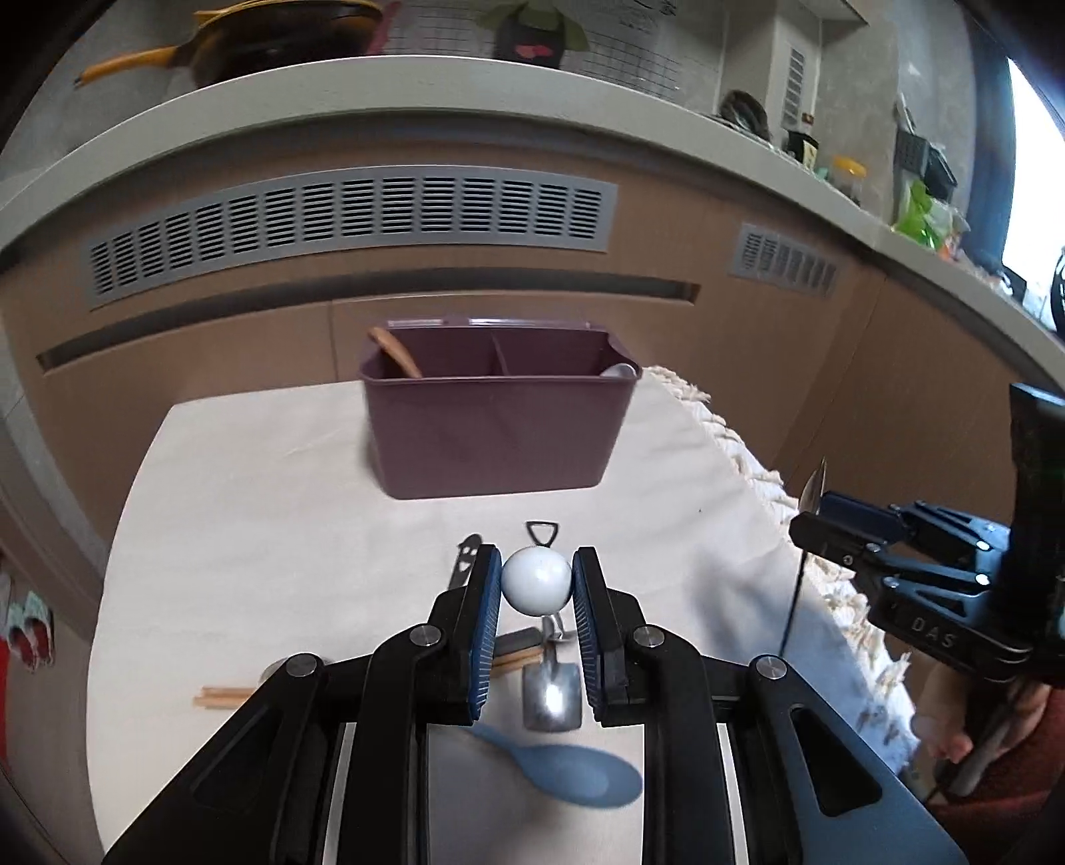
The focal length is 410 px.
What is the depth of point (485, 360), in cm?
31.1
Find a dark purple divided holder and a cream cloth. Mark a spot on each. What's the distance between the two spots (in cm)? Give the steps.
Dark purple divided holder: at (512, 406), depth ≈ 25.8 cm
Cream cloth: at (260, 541), depth ≈ 23.9 cm
Offset in the image plane ≈ 20.2 cm
Depth offset = 25.8 − 23.9 = 1.9 cm
Straight-line distance = √(offset in the image plane² + depth offset²) = √(20.2² + 1.9²) = 20.3 cm
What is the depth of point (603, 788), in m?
0.157
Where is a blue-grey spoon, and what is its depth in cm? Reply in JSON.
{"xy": [571, 773], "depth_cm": 16.3}
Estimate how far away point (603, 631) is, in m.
0.078
